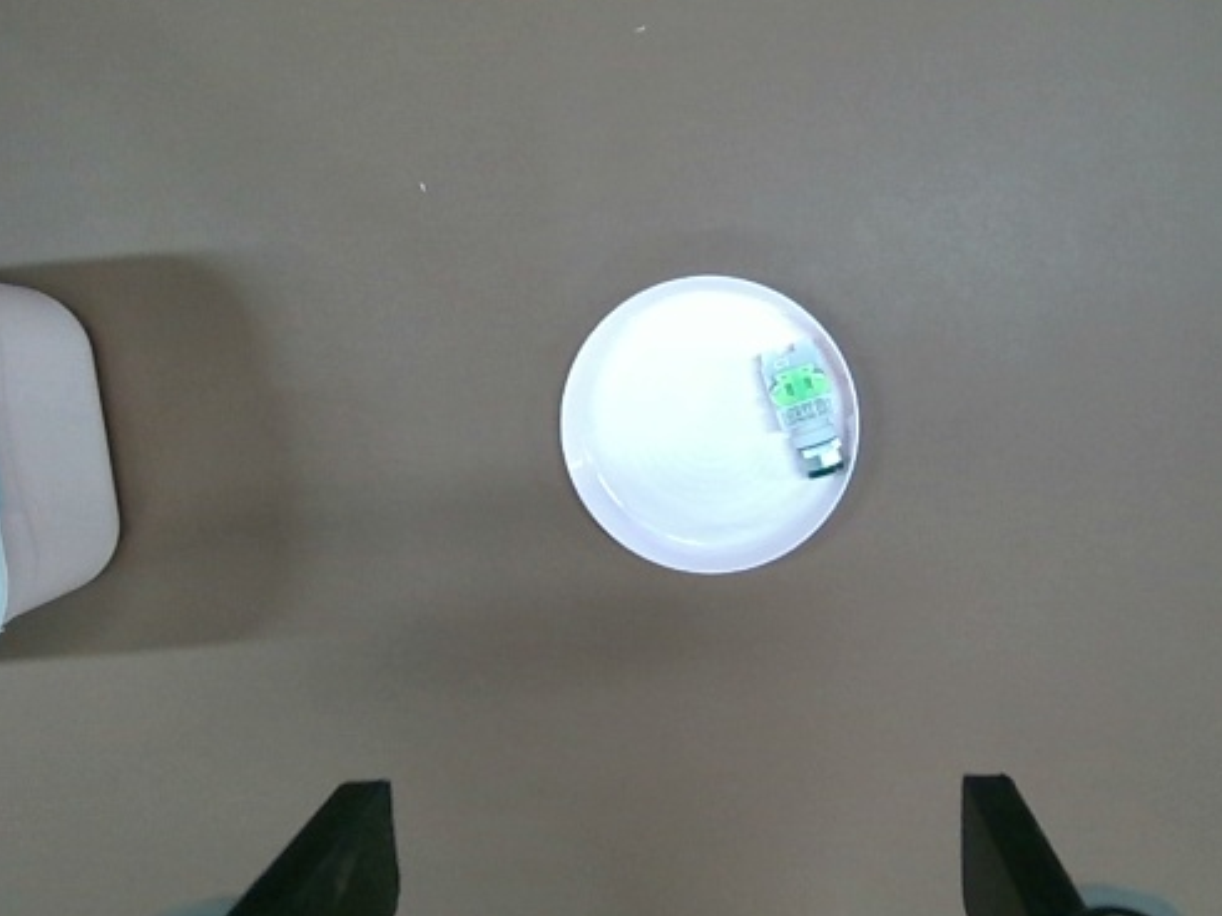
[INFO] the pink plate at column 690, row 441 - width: 18.5 cm
